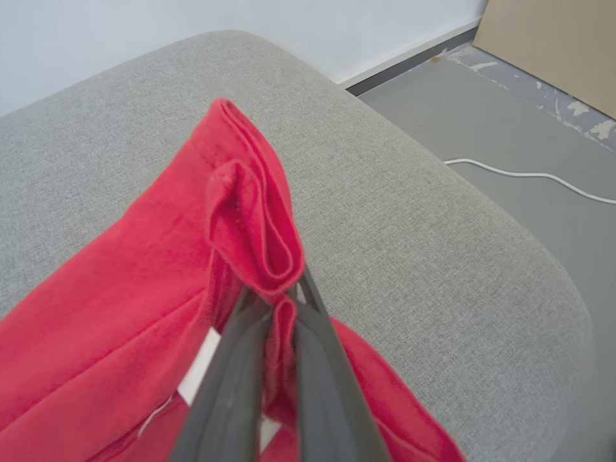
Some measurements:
[INFO] sensor-to-spot at pixel (294, 167) distance: 0.239 m.
[INFO] depth of the spot at pixel (474, 434): 0.153 m.
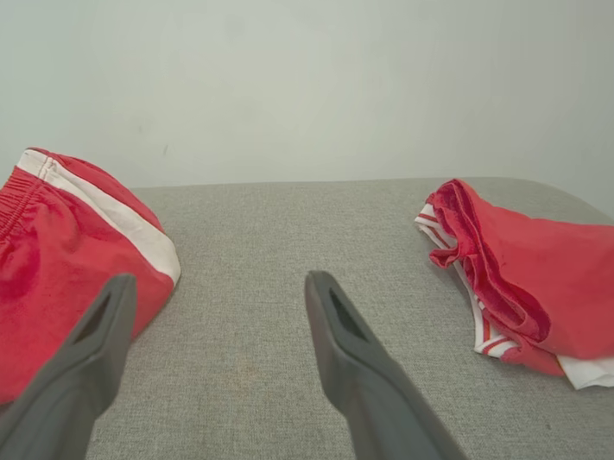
[INFO] sensor-to-folded garment at (598, 294) distance: 0.267 m.
[INFO] depth of the spot at pixel (155, 348): 0.237 m.
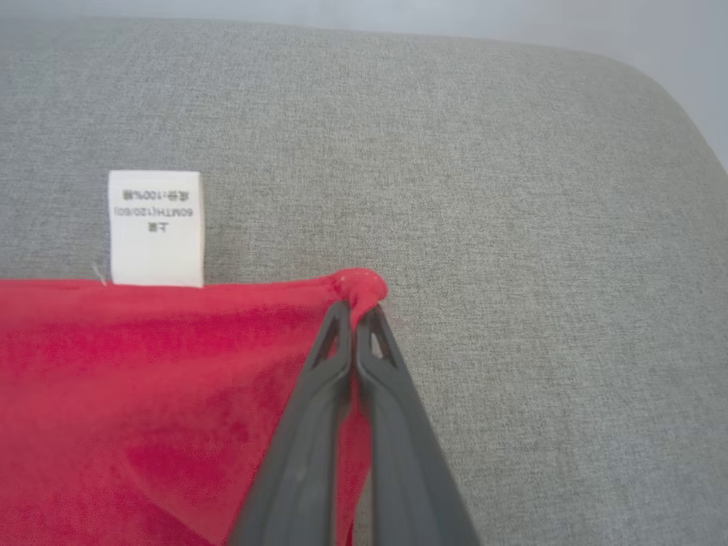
[INFO] sensor-to-spot at pixel (227, 326) distance: 0.125 m.
[INFO] depth of the spot at pixel (579, 266): 0.171 m.
